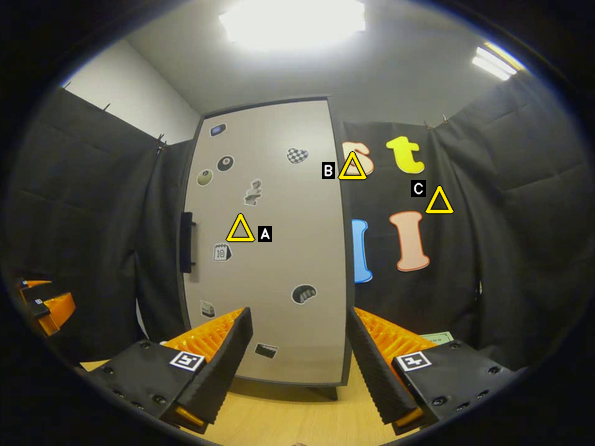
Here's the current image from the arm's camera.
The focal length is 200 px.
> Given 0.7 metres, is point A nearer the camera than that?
Yes
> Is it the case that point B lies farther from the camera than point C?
Yes
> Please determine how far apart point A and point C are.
0.875 metres
